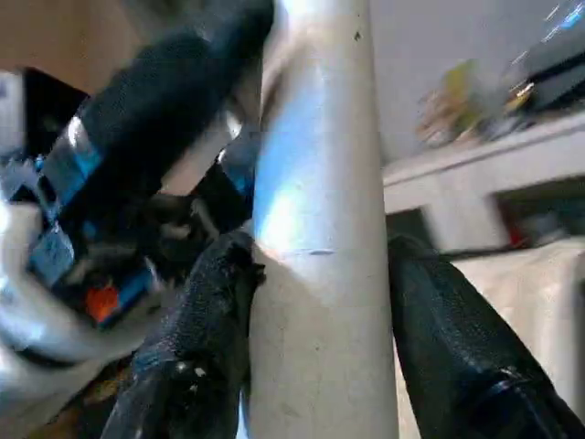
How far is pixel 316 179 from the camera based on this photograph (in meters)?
0.095

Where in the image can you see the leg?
[315,275]

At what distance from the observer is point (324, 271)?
87 millimetres
